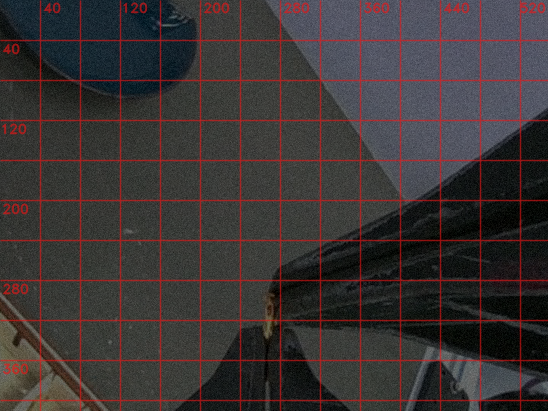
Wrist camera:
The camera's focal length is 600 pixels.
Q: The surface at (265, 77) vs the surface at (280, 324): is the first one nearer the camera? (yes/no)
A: no
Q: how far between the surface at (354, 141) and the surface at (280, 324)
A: The distance is about 54.9 centimeters.
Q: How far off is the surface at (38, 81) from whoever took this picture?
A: Looks like 41.6 centimeters.
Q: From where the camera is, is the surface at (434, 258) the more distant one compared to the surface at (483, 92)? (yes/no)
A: no
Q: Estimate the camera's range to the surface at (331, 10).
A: Estimated at 69.5 centimeters.
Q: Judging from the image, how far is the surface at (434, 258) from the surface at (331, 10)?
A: ~62.1 centimeters
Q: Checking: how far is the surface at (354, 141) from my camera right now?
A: Close to 67.5 centimeters.
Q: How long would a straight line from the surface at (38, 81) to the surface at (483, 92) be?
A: Estimated: 47.5 centimeters.
